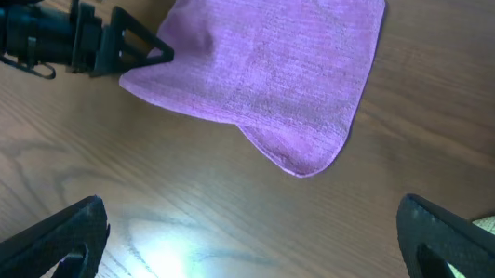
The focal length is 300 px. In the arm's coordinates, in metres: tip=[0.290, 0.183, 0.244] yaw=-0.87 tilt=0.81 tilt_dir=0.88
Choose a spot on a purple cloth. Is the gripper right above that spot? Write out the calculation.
Purple cloth: at (270, 27)
Where the gripper would land: (289, 224)
Gap right in the picture: about -0.017 m
Gap up in the picture: about 0.250 m
Picture right, in the arm's axes = (cos(yaw), sin(yaw)) = (cos(-0.87), sin(-0.87)) = (0.645, -0.764)
Picture up, in the arm's axes = (-sin(yaw), cos(yaw)) = (0.764, 0.645)
Move = gap right * picture right + gap up * picture up = -0.017 * (0.645, -0.764) + 0.250 * (0.764, 0.645) = (0.180, 0.174) m
Target = tip + move = (0.290, 0.183) + (0.180, 0.174) = (0.470, 0.357) m
Length of the move = sqrt(0.180^2 + 0.174^2) = 0.250 m
Lined up (within 0.02 m)? 0.250 >= 0.02, so no
